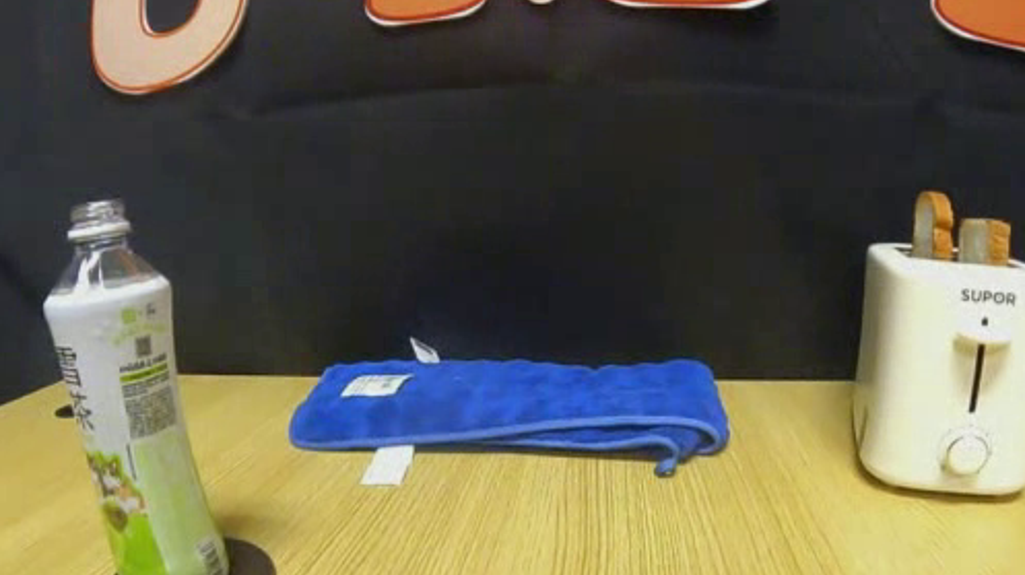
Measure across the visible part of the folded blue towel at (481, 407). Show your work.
True span ~ 35.1 cm
Edge pixels: (305, 399), (725, 420)
Span in the image = sqrt((725 - 305)**2 + (420 - 399)**2) = 421 px
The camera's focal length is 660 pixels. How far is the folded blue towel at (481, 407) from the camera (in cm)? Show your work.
Distance from the camera = focal length * true span / span in the image = 660 * 35.1 / 421 = 55.0 cm
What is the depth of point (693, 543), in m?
0.35
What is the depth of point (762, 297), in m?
0.57
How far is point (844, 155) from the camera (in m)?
0.49
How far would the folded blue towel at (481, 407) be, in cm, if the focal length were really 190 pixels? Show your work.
Distance from the camera = focal length * true span / span in the image = 190 * 35.1 / 421 = 15.8 cm
